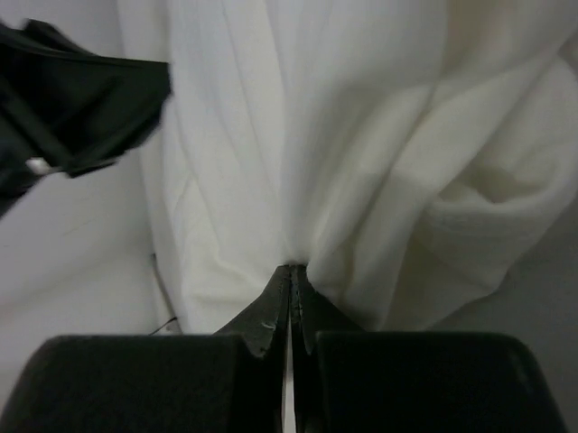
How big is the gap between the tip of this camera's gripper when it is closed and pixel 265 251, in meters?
0.042

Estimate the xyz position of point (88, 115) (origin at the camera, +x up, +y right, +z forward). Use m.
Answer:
(0.060, -0.119, 0.205)

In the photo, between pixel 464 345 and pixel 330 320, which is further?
pixel 330 320

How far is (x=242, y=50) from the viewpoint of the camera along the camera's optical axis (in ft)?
0.574

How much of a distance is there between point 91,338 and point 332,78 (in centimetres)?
10.6

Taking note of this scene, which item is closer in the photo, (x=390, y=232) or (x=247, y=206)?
(x=390, y=232)

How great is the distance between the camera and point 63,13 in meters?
0.605

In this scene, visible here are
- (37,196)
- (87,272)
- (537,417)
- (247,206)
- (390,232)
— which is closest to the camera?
(537,417)

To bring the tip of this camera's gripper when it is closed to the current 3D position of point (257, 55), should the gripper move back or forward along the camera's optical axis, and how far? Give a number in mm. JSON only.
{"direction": "forward", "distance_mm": 22}

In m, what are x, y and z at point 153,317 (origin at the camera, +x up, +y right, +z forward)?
(-0.255, -0.362, 0.918)

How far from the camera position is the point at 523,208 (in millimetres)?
92

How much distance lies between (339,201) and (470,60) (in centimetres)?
5.6

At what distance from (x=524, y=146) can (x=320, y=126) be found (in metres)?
0.061

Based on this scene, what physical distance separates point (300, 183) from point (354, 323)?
62 mm

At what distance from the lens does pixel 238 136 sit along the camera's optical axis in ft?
0.660

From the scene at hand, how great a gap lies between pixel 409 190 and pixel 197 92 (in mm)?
179

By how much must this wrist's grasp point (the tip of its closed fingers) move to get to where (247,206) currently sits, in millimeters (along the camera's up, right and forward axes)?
(30, -24, 52)

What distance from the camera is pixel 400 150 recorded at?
0.107 metres

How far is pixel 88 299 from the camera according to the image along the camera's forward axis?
862 mm

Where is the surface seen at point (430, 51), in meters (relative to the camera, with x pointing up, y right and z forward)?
(0.046, 0.037, 0.096)

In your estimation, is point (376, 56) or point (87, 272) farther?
point (87, 272)

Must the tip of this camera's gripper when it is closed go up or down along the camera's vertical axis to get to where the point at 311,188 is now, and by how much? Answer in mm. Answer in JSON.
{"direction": "up", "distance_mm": 34}

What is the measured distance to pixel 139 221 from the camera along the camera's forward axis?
0.845 metres

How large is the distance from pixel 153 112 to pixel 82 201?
2.157 feet

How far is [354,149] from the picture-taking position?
11.9cm

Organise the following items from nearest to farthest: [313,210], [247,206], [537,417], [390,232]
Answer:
[537,417] < [390,232] < [313,210] < [247,206]

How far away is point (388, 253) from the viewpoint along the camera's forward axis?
4.49 inches
